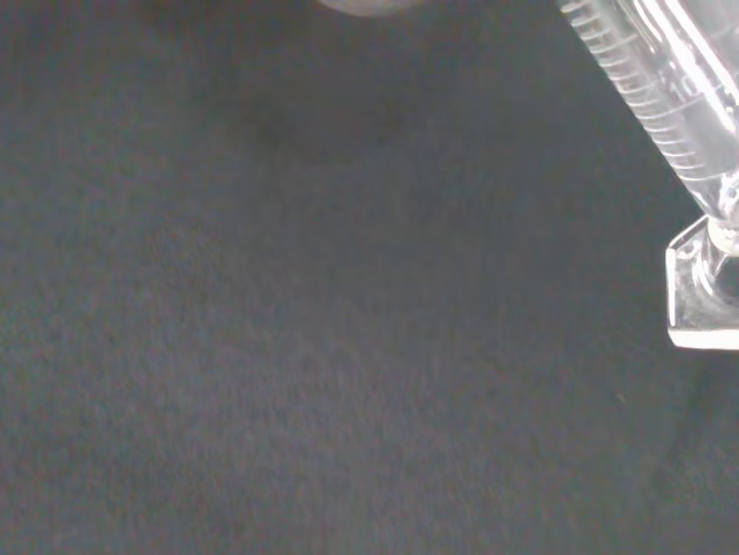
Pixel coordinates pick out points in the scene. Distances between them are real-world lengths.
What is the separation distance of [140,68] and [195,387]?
0.427 feet

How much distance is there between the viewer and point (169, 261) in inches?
11.28

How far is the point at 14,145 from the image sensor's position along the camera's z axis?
0.28 m

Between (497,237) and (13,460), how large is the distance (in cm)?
21.5

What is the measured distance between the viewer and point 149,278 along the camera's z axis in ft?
0.94

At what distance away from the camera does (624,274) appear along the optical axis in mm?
287

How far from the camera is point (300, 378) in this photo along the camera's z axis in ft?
0.94

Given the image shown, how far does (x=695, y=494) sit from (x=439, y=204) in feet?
0.52

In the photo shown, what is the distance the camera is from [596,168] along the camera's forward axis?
287mm

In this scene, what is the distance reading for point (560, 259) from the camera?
11.30 inches

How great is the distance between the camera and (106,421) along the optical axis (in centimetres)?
28.7

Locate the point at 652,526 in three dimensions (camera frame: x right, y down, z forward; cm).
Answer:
(11.4, 10.1, 29.0)

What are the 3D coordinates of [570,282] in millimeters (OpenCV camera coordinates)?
(80, 2, 287)

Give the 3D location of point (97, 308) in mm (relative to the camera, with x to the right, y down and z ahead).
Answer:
(-111, 12, 287)

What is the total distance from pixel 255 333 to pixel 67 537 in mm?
111

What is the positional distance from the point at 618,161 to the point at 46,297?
0.777 ft

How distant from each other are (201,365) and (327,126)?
11.0cm

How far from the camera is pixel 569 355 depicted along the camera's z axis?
0.29m
